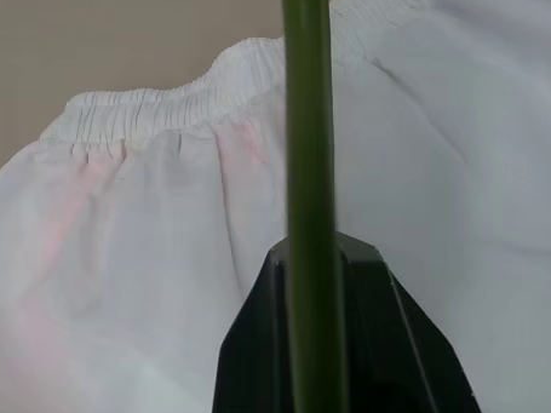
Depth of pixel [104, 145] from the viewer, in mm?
211mm.
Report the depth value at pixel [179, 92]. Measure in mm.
211mm.
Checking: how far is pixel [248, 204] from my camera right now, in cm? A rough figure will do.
18cm.
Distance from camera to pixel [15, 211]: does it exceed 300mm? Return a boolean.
False
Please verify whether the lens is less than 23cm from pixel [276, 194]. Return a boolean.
True
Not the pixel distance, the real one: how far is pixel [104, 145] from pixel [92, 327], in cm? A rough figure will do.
8cm.
